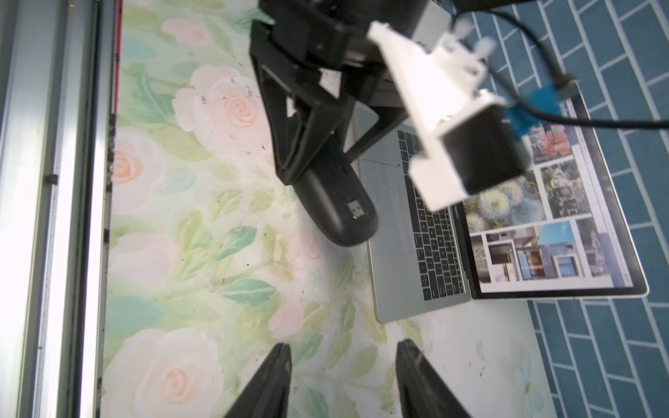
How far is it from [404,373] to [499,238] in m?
0.423

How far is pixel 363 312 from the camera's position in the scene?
31.5 cm

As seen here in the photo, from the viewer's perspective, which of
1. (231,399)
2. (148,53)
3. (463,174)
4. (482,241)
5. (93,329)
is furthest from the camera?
(482,241)

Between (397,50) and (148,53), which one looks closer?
(397,50)

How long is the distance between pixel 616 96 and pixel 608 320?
1.302 ft

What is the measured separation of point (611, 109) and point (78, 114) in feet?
2.638

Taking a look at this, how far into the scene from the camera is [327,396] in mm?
265

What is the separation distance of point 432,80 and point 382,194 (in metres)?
0.264

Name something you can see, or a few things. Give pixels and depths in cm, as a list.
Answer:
- wireless mouse receiver [356,209]: 19.0 cm

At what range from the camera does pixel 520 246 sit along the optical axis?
15.28 inches

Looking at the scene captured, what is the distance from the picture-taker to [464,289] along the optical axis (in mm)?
424

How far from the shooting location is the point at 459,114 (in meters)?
0.105

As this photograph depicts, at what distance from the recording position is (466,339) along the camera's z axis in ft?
1.332

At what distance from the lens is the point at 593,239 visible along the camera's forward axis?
1.095 ft

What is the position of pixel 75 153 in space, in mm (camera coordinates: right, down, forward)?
(-231, -51, 206)

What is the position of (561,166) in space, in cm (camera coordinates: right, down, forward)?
(35.7, -7.5, 37.4)

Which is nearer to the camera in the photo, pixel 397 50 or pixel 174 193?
pixel 397 50

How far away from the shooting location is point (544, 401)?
0.483m
